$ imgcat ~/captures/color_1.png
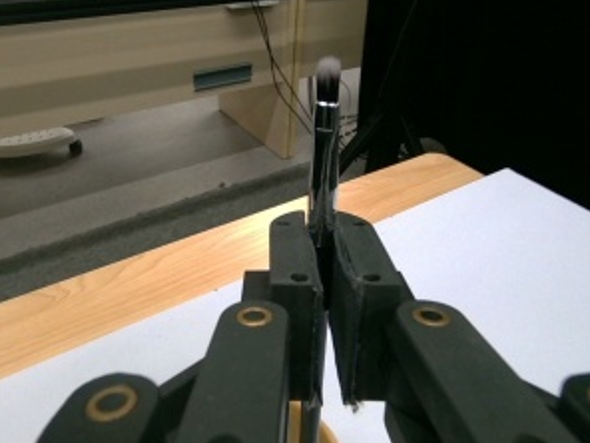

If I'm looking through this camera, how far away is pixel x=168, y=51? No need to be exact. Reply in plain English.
Estimated at 1.3 metres.
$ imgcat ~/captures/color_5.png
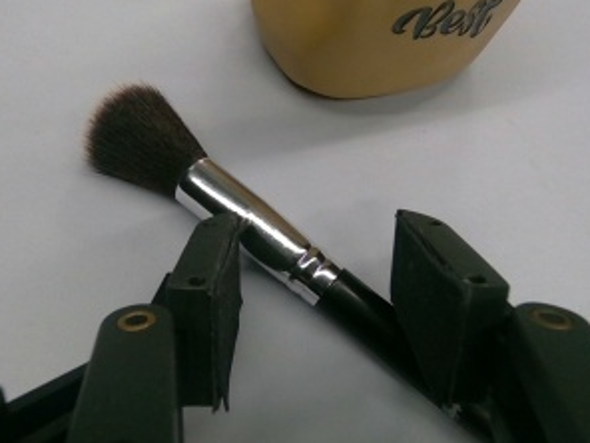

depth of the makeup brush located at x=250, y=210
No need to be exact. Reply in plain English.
I'd estimate 0.1 metres.
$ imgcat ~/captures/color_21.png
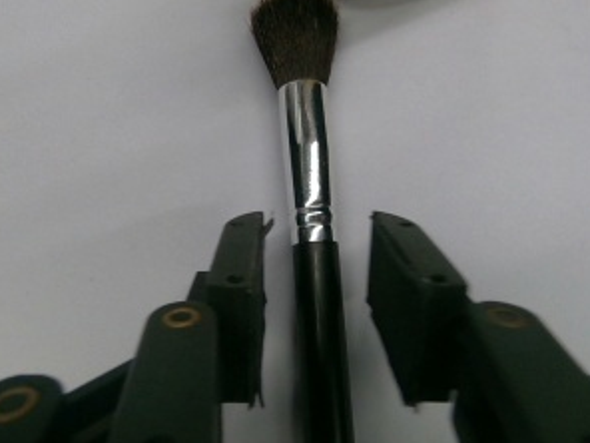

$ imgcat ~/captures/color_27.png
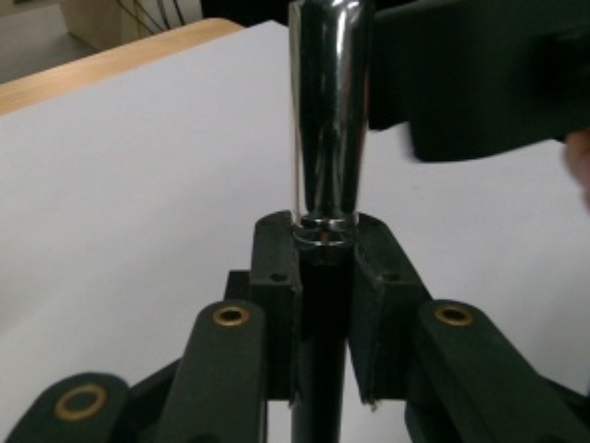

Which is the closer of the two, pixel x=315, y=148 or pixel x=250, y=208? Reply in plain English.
Pixel x=315, y=148.
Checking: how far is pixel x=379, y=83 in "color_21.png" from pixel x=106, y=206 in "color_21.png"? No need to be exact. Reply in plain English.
The distance is about 0.1 metres.
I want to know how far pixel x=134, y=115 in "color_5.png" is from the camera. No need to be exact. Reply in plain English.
0.1 metres or so.
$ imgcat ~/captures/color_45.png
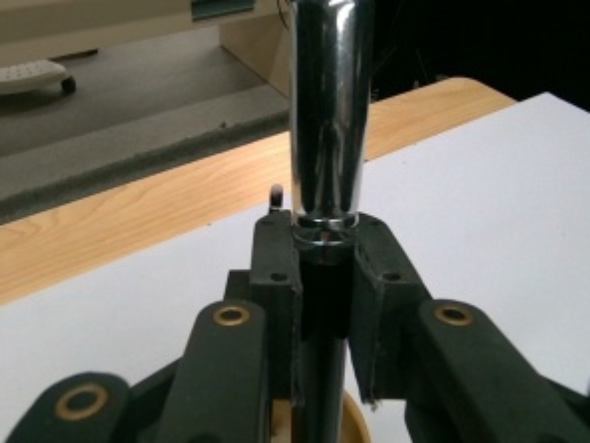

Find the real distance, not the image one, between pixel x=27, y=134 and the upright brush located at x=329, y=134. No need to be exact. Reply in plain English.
My estimate is 1.6 metres.
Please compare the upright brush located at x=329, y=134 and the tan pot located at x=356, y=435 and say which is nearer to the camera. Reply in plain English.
It's the upright brush.
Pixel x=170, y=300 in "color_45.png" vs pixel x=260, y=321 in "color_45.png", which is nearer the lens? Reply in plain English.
The closer one is pixel x=260, y=321 in "color_45.png".
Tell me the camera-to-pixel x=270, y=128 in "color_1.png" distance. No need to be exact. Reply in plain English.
Close to 1.8 metres.
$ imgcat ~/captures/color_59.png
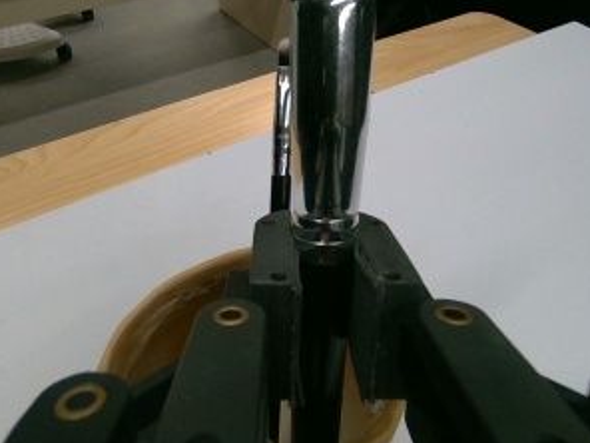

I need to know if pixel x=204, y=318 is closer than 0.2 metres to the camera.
Yes.
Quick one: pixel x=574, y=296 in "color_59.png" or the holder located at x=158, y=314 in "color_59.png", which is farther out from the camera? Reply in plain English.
My answer is pixel x=574, y=296 in "color_59.png".
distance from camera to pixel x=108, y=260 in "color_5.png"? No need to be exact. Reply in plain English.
It's about 0.1 metres away.
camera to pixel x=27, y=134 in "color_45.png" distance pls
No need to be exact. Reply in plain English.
Its depth is about 1.4 metres.
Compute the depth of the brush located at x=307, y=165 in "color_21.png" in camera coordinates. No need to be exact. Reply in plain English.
I'd say 0.1 metres.
